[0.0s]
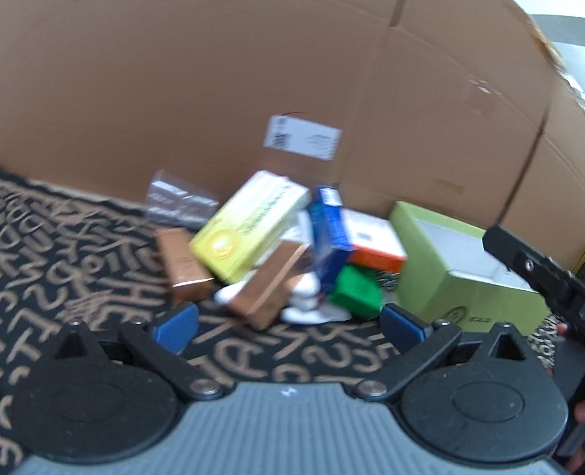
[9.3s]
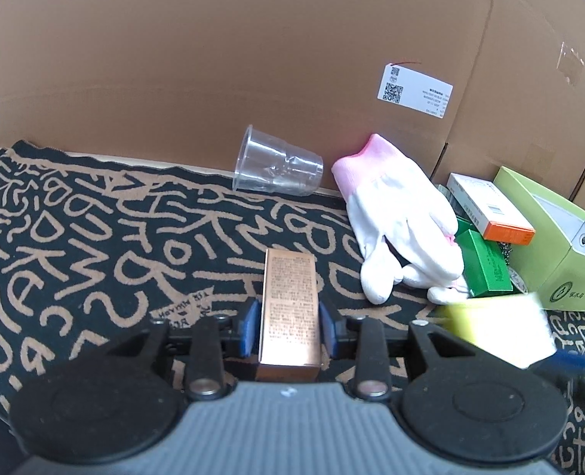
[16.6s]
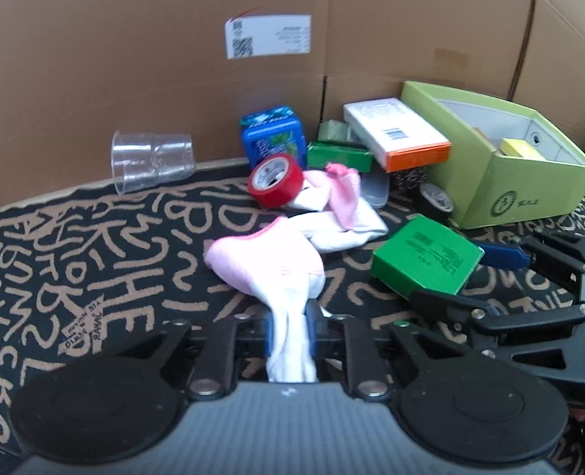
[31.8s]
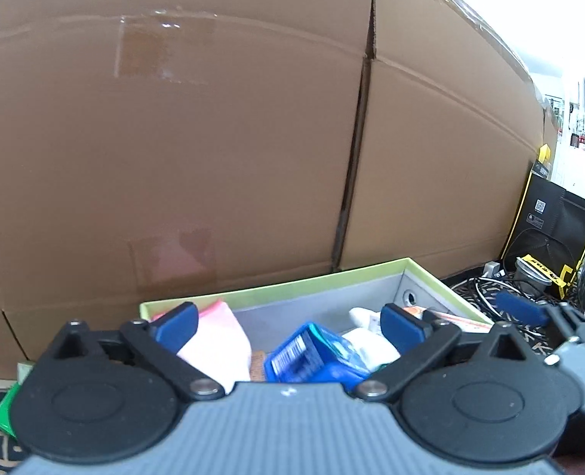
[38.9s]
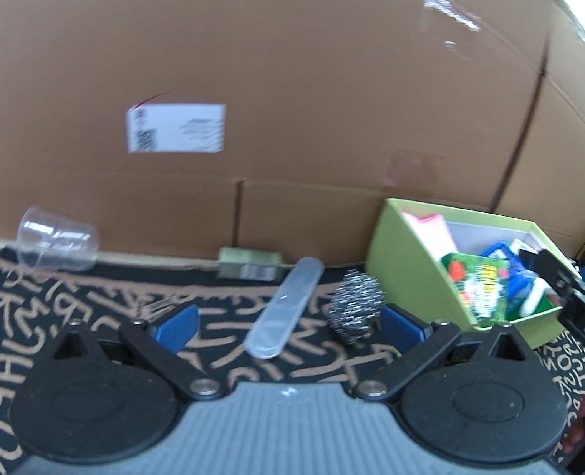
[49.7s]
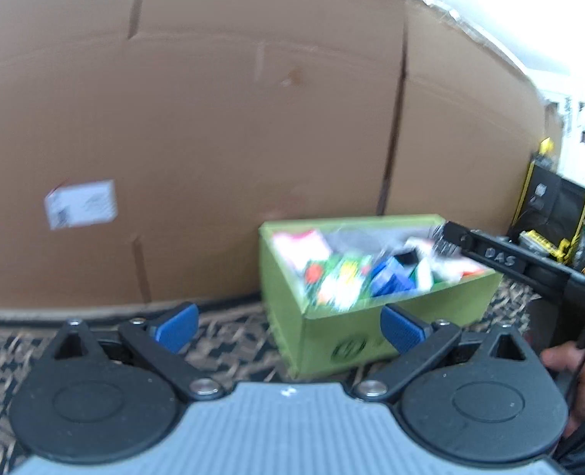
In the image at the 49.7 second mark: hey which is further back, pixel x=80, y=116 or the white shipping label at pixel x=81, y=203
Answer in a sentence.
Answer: The white shipping label at pixel x=81, y=203 sits farther back.
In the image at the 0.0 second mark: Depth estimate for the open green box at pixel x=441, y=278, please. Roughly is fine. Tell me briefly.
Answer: 25 centimetres from the camera.
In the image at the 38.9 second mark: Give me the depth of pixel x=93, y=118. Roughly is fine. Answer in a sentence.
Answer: That's 17 centimetres.
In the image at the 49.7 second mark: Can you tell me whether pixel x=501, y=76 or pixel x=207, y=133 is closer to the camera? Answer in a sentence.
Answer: The nearer one is pixel x=207, y=133.
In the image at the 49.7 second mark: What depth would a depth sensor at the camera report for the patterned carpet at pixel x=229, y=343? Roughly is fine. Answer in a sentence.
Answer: It's about 33 centimetres away.
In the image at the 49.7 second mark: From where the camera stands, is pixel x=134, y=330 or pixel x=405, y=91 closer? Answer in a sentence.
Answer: It's pixel x=134, y=330.
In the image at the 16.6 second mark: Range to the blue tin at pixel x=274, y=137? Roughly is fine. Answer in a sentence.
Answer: It's 23 centimetres away.
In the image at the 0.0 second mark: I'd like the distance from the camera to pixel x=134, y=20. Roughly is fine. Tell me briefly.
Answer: Around 21 centimetres.
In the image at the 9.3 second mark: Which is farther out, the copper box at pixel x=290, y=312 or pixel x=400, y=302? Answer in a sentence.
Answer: It would be pixel x=400, y=302.
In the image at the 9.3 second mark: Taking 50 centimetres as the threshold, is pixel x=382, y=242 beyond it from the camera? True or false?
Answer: False
